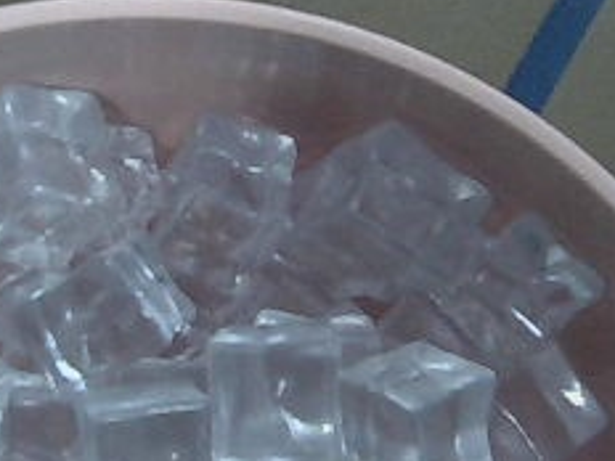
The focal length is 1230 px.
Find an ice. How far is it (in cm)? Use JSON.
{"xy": [420, 404], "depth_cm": 20.6}
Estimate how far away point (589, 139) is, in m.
0.278
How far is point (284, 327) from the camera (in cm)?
21.4
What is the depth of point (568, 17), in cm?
27.7
